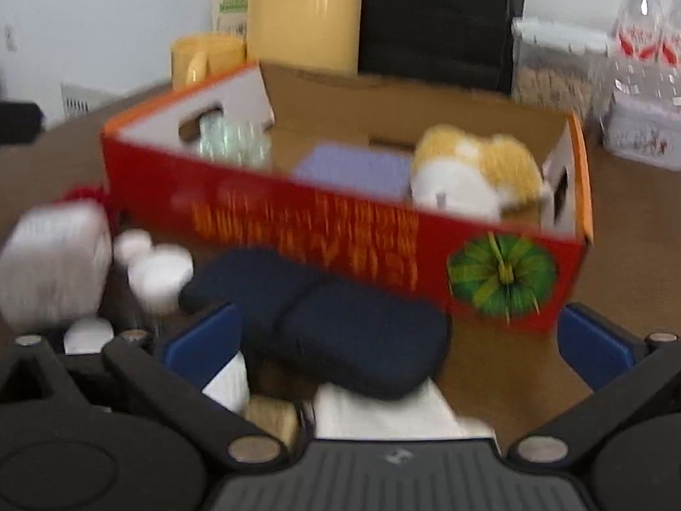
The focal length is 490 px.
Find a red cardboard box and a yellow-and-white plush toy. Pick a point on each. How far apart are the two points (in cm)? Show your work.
Red cardboard box: at (511, 272), depth ≈ 25.1 cm
Yellow-and-white plush toy: at (460, 174), depth ≈ 33.3 cm
Gap across the image ≈ 5.7 cm
Depth gap = 33.3 - 25.1 = 8.2 cm
Straight-line distance = √(gap across the image² + depth gap²) = √(5.7² + 8.2²) = 10.0 cm
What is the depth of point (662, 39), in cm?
54.7
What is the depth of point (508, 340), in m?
0.27
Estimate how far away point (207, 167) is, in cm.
27.8
